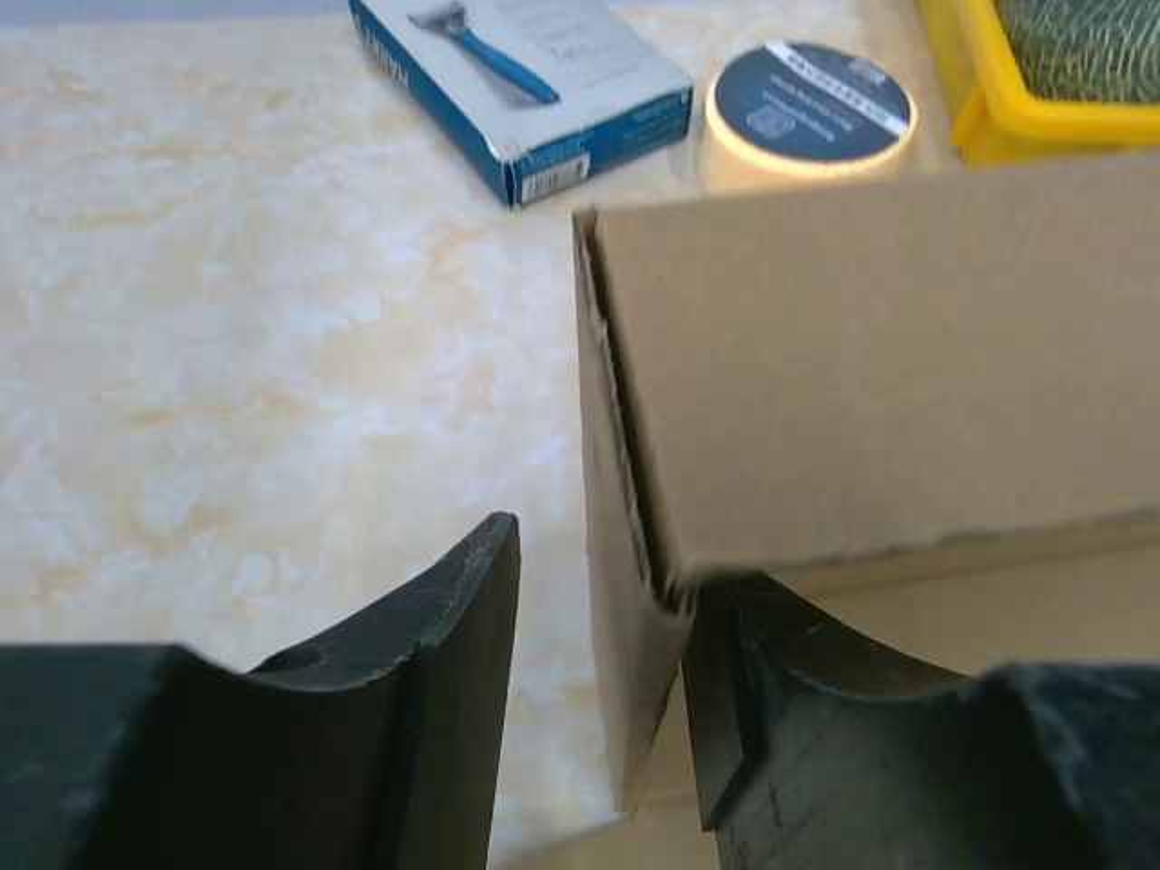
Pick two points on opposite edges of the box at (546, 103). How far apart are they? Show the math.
True span ≈ 14.8 cm
Opposite edges: (417, 103), (691, 103)
Apparent span = 691 - 417 = 274 px
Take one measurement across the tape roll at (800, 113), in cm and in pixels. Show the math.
True span ≈ 10.2 cm
Opposite edges: (706, 122), (912, 101)
Apparent span = √((912 - 706)² + (122 - 101)²) = 207 px
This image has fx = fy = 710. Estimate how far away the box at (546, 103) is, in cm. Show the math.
Depth = focal length × true span / apparent span = 710 × 14.8 / 274 = 38.4 cm
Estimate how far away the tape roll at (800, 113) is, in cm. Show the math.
Depth = focal length × true span / apparent span = 710 × 10.2 / 207 = 35.0 cm
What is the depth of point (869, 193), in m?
0.122
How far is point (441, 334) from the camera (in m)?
0.320
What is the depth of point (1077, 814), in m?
0.030
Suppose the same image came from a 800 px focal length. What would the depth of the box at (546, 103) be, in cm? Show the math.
Depth = focal length × true span / apparent span = 800 × 14.8 / 274 = 43.2 cm
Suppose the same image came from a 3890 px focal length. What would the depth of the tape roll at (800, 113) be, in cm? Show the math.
Depth = focal length × true span / apparent span = 3890 × 10.2 / 207 = 191.7 cm
